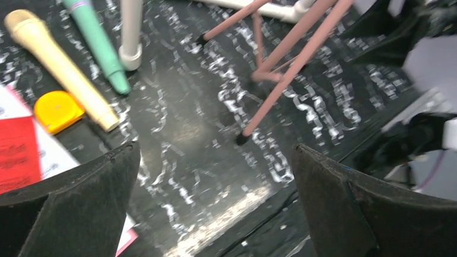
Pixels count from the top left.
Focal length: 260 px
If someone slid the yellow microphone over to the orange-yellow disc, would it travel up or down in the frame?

down

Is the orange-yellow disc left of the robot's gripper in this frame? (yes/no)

Yes

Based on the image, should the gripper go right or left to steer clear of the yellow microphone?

right

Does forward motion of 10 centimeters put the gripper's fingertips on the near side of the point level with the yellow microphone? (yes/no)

Yes

